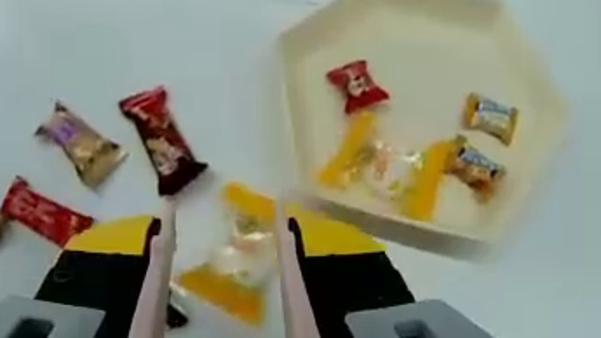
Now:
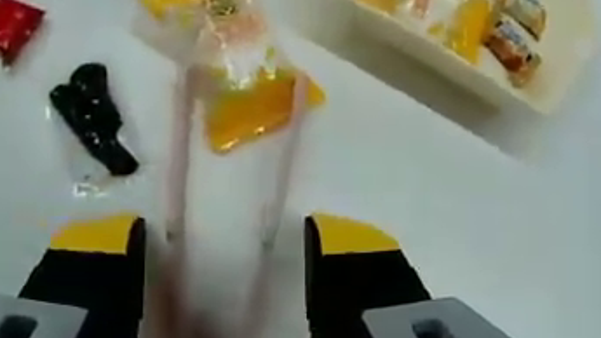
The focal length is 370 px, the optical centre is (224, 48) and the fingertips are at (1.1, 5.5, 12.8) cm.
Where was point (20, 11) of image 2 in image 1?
[73, 218]
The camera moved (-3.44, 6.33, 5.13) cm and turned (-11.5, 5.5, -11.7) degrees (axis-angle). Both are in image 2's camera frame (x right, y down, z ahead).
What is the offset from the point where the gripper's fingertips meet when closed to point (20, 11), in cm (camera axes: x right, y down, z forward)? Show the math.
Match in image 1: (73, 218)
Lens distortion: too large to triangulate
Estimated depth ≈ 16.0 cm
Right of the camera ≈ -10.0 cm
Down from the camera ≈ -1.8 cm
Offset = (right, down, depth) − fingertips = (-10.0, -1.8, 16.0) − (1.1, 5.5, 12.8) = (-11.1, -7.3, 3.2) cm
Between the fingers? no
